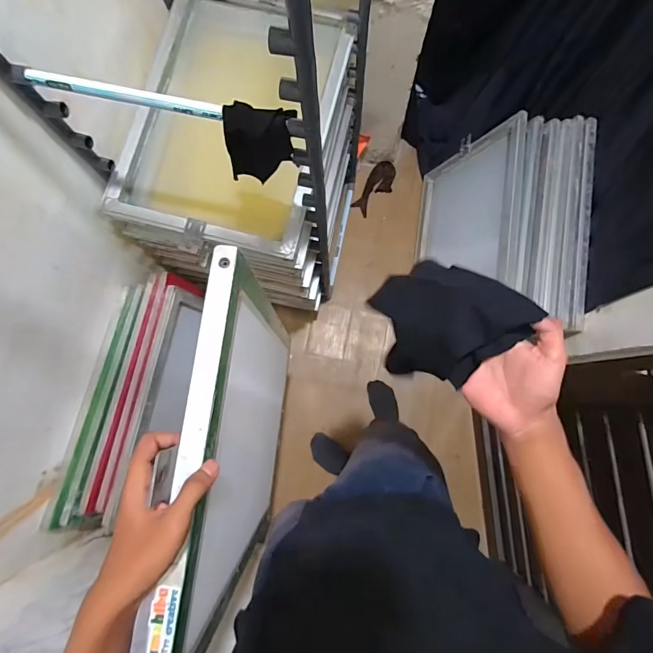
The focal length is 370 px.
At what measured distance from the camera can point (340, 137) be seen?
1175 mm

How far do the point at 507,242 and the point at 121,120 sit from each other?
3.517ft

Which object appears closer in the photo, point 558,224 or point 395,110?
point 558,224

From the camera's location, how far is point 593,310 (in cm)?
99.9

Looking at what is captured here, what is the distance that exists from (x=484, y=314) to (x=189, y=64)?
1027 millimetres

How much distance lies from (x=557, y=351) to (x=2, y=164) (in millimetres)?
912

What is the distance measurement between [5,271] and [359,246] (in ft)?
3.905

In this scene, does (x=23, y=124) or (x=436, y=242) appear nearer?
(x=23, y=124)

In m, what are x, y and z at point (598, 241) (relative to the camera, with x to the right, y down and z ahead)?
(0.755, -0.236, 1.037)

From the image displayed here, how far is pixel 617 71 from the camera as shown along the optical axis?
1.015 m

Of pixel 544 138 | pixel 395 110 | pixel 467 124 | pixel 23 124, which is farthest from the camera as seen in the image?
pixel 467 124

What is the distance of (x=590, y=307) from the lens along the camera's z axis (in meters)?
1.030

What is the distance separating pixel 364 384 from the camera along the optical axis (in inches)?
57.04

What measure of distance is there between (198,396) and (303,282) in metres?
0.754

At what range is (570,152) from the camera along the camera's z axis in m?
1.123

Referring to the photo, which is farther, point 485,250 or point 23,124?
point 485,250

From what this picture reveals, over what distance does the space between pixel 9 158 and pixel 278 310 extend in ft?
2.980

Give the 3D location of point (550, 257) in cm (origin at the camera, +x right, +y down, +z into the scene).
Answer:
(65.1, -20.1, 108.6)

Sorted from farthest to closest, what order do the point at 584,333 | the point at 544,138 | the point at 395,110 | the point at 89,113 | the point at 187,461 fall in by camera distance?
the point at 395,110 > the point at 544,138 > the point at 584,333 > the point at 89,113 > the point at 187,461

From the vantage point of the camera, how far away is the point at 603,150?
1075mm

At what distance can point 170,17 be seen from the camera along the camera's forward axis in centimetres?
95.8

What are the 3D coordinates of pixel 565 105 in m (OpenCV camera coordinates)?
(0.750, -0.694, 1.176)

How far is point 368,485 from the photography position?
1.933 ft
